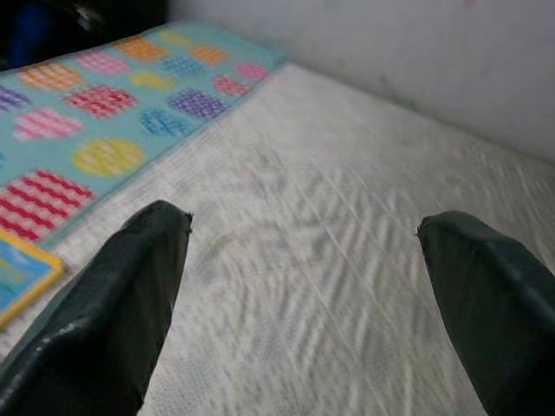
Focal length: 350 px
Question: Camera distance of the book at column 22, row 271 in inches? Round it. Return JSON.
Answer: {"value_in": 19}

Question: What's the depth of the surface at column 484, row 293 in this frame in inches? Round it. Return JSON.
Answer: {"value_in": 3}

Question: Where along the depth axis is the surface at column 108, row 211, counting from the camera in inches? Round it. Return JSON.
Answer: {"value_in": 24}

Question: What's the range from the camera to the surface at column 340, row 218 in inches? Round it. Return JSON.
Answer: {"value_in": 29}

Question: i need the depth for the surface at column 261, row 72
Report lengths in inches. Round it. Return JSON.
Answer: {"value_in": 48}

Question: Could you estimate how far the surface at column 411, row 178 is from the camera in inches? Round it. Return JSON.
Answer: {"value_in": 37}

Question: Under 50 in from the camera, the surface at column 270, row 225? Return JSON.
Answer: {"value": true}

Question: how far is the surface at column 484, row 293 from the book at column 22, row 271 in real life
Report lengths in inches. Round it. Return JSON.
Answer: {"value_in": 23}

